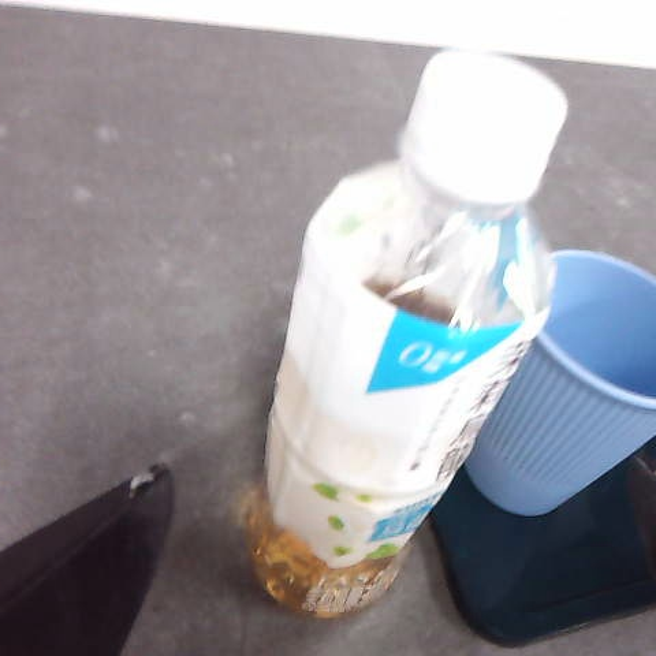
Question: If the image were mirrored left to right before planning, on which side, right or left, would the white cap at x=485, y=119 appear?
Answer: left

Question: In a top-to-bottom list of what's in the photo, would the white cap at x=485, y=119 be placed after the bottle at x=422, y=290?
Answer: no

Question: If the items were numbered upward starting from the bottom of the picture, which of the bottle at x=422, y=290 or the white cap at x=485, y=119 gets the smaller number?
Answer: the bottle

